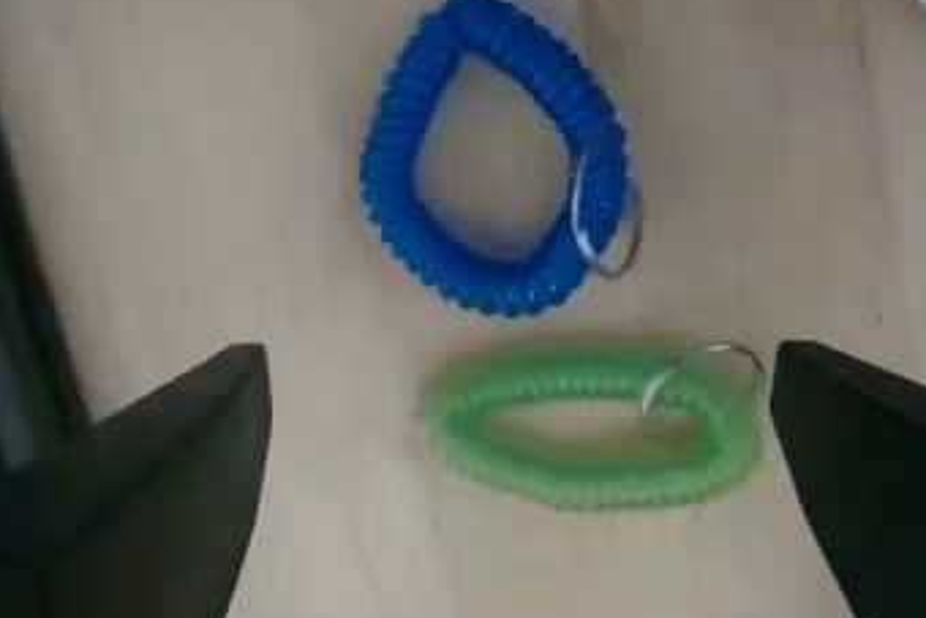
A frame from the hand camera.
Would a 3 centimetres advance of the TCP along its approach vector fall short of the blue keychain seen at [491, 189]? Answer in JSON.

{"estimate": true}

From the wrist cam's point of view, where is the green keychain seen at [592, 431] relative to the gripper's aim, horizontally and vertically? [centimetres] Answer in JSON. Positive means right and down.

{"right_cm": 1.9, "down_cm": 3.6}

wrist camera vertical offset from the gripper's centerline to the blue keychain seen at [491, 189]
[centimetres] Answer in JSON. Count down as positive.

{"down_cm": -0.7}

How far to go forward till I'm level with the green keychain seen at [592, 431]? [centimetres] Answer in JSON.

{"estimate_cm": 4.1}

